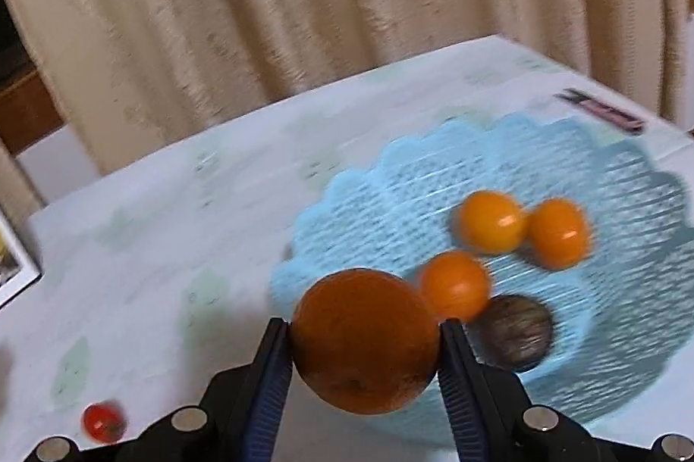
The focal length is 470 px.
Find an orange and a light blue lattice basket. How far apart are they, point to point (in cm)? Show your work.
Orange: at (456, 285), depth ≈ 22.3 cm
Light blue lattice basket: at (624, 308), depth ≈ 20.5 cm
Difference in the image plane ≈ 8.7 cm
Depth difference = 22.3 − 20.5 = 1.8 cm
Distance = √(difference in the image plane² + depth difference²) = √(8.7² + 1.8²) = 8.9 cm
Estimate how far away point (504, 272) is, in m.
0.258
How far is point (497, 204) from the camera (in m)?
0.255
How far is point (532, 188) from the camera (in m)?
0.283
